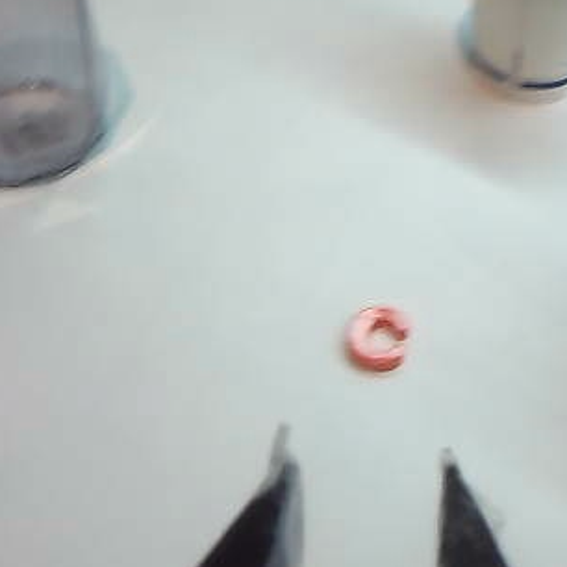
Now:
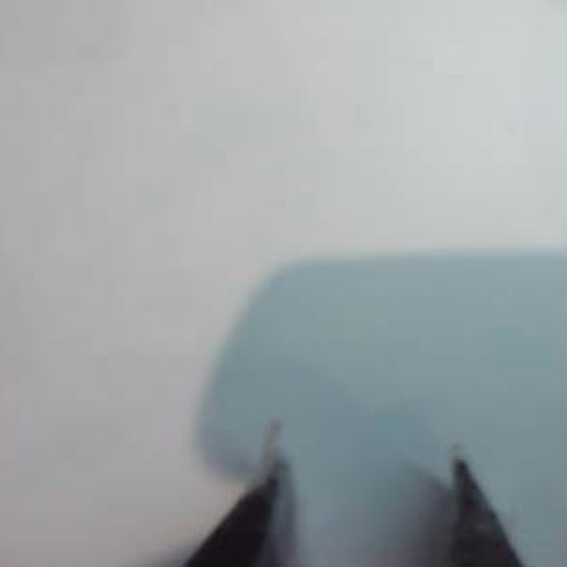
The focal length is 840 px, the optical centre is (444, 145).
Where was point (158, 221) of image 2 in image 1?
[306, 229]
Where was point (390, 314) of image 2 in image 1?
[388, 260]
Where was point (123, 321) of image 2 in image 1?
[295, 258]
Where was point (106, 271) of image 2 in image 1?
[288, 243]
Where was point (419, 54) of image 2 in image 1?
[398, 185]
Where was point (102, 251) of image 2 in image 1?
[286, 237]
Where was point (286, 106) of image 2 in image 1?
[351, 197]
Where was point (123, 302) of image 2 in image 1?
[295, 252]
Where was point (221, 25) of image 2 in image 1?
[326, 170]
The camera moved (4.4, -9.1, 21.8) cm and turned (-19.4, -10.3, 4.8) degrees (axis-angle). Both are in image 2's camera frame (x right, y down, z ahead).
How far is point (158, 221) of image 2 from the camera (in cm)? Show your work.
Same point in image 1: (306, 229)
Lens distortion: small
With the camera's turn undone = (306, 229) rotated by (19.4, 10.3, -4.8) degrees = (454, -54)
Disparity in x = 454 - 158 = 296 px
Pixels from centre = 454 - 444 = 10 px
Depth = (focal length × move right - pixels from centre × move ahead) / disparity = (840 × 4.4 - 10 × 21.8) / 296 = (3696 - 218) / 296 = 3478 / 296 = 11.8 cm
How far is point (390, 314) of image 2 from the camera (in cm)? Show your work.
Same point in image 1: (388, 260)
Lens distortion: small
With the camera's turn undone = (388, 260) rotated by (19.4, 10.3, -4.8) degrees = (539, -30)
Disparity in y = -30 - 314 = -344 px
Pixels from centre = -30 - 145 = -175 px
Depth = (focal length × move down - pixels from centre × move ahead) / disparity = (840 × (-9.1) - (-175) × 21.8) / (-344) = (-7644 - (-3815)) / (-344) = -3829 / (-344) = 11.1 cm
